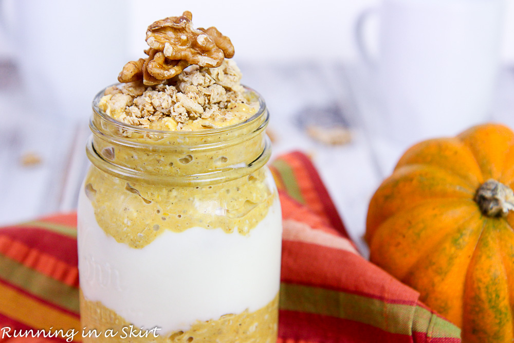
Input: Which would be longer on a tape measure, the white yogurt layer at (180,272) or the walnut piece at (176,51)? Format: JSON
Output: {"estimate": "white yogurt layer"}
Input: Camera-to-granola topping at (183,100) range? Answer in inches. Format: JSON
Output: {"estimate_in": 11.8}
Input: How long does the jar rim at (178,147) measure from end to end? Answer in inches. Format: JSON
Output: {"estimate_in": 2.7}
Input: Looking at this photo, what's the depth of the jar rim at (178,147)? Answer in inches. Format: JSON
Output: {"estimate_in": 11.5}
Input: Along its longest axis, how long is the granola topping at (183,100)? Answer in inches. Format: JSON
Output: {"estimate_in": 2.3}
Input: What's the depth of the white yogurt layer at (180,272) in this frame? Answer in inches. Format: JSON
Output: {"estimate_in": 12.1}
